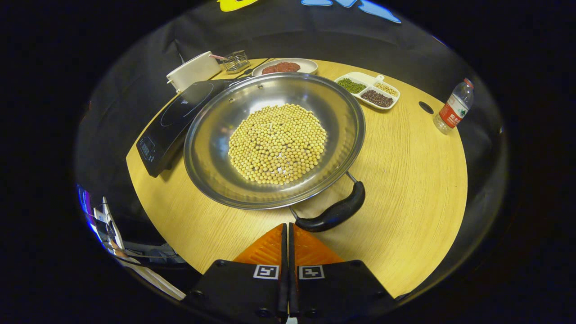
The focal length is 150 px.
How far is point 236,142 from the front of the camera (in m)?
0.233

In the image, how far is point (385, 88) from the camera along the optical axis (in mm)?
275

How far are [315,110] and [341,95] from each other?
60 millimetres

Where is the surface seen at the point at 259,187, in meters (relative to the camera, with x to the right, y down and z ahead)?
(-0.040, 0.034, 0.193)

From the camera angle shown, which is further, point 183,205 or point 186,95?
point 186,95

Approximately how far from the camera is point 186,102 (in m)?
0.296

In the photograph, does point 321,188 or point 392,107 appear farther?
point 392,107

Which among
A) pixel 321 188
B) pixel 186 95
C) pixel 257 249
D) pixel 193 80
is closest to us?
pixel 257 249

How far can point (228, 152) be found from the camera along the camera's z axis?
0.226 m

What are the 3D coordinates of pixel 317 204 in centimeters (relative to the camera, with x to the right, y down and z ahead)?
(4.0, 6.2, 19.5)

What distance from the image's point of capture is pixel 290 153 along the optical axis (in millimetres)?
213

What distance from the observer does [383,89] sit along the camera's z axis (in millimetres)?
270

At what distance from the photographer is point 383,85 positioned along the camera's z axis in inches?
11.08

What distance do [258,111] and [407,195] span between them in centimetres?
31.3

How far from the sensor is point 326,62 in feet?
1.307

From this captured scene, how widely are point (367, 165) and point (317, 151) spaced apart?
8.7 cm

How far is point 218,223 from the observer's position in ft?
0.645

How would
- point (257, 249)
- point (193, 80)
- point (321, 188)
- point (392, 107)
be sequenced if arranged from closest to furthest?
point (257, 249)
point (321, 188)
point (392, 107)
point (193, 80)

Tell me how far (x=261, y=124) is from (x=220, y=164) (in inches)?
4.12

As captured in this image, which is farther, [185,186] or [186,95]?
[186,95]

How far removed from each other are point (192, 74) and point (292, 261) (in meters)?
0.701

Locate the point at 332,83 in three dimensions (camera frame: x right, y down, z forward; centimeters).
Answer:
(7.0, -15.0, 18.8)

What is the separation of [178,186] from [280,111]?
273 mm
